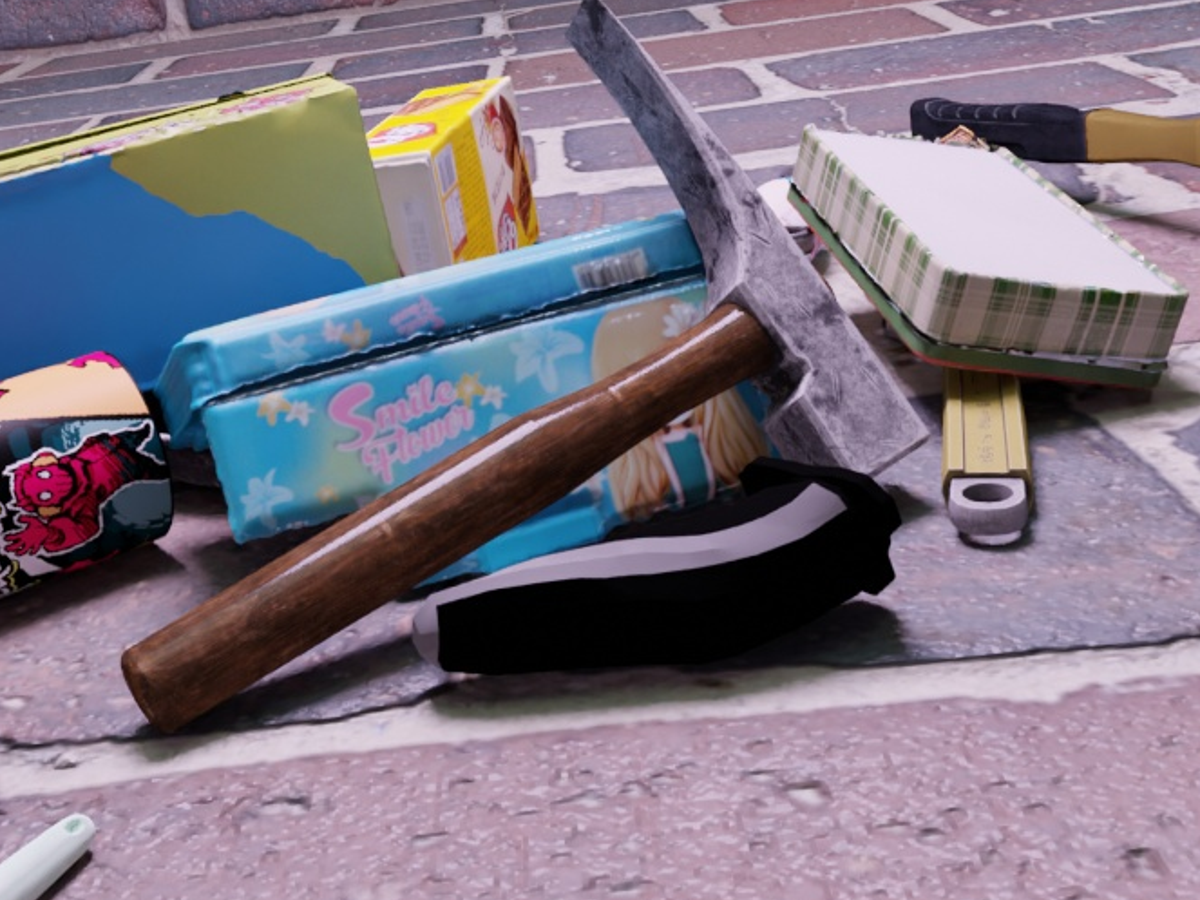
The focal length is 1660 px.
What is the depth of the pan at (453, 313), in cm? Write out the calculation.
Edge pixels: (171, 448), (681, 216)
Actual size across the view ≈ 27.1 cm
Size in pixels = sqrt((681 - 171)^2 + (448 - 216)^2) = 560 px
Distance = focal length * actual size / size in pixels = 1660 * 27.1 / 560 = 80.3 cm
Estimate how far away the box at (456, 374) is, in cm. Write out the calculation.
Edge pixels: (171, 446), (706, 311)
Actual size across the view ≈ 22.3 cm
Size in pixels = sqrt((706 - 171)^2 + (446 - 311)^2) = 552 px
Distance = focal length * actual size / size in pixels = 1660 * 22.3 / 552 = 67.1 cm
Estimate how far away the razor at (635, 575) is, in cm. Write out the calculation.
Edge pixels: (444, 670), (885, 491)
Actual size across the view ≈ 15.4 cm
Size in pixels = sqrt((885 - 444)^2 + (670 - 491)^2) = 476 px
Distance = focal length * actual size / size in pixels = 1660 * 15.4 / 476 = 53.7 cm
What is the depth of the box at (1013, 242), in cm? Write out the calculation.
Edge pixels: (807, 128), (1140, 387)
Actual size across the view ≈ 19.3 cm
Size in pixels = sqrt((1140 - 807)^2 + (387 - 128)^2) = 422 px
Distance = focal length * actual size / size in pixels = 1660 * 19.3 / 422 = 75.9 cm
